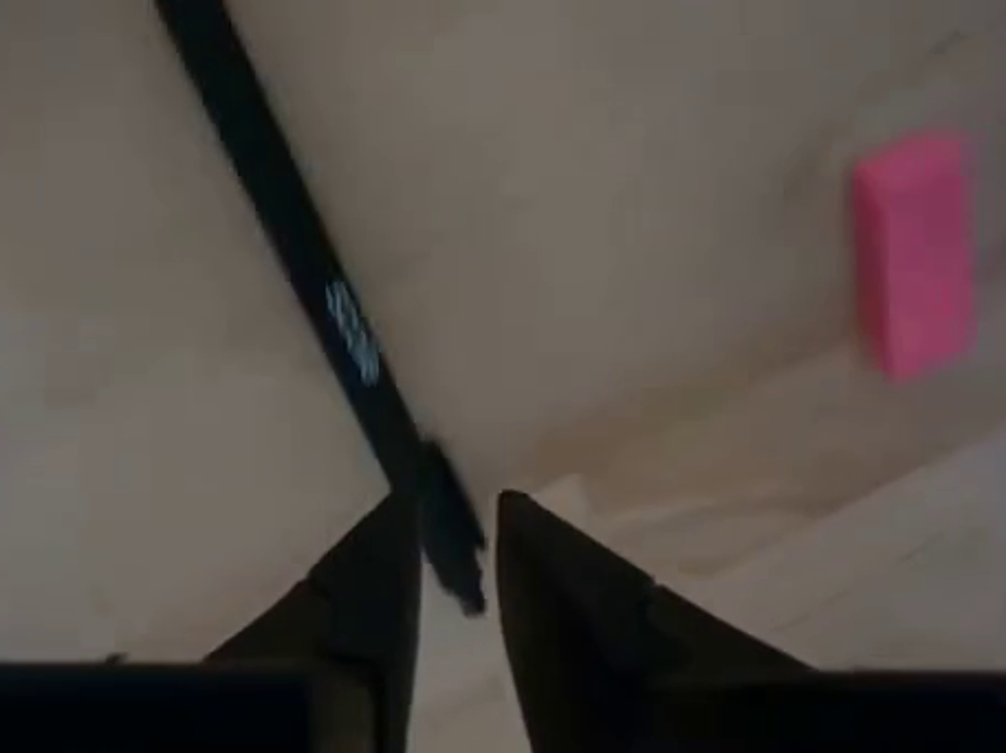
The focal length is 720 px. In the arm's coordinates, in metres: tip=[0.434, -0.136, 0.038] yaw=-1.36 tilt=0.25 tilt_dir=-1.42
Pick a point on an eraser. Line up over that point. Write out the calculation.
Eraser: at (912, 210)
Spot straight below the gripper: (397, 422)
Gap right in the image ≈ 0.111 m
Gap up in the image ≈ 0.041 m
Image right, in the arm's axes = (cos(yaw), sin(yaw)) = (cos(-1.36), sin(-1.36)) = (0.209, -0.978)
Image up, in the arm's axes = (-sin(yaw), cos(yaw)) = (0.978, 0.209)
Move = gap right × image right + gap up × image up = 0.111 × (0.209, -0.978) + 0.041 × (0.978, 0.209) = (0.063, -0.100) m
New position = tip + move = (0.434, -0.136) + (0.063, -0.100) = (0.497, -0.236) m
Distance to move = √(0.063² + (-0.100)²) = 0.118 m
Lined up before the move (within 0.02 m)? 0.118 ≥ 0.02, so no
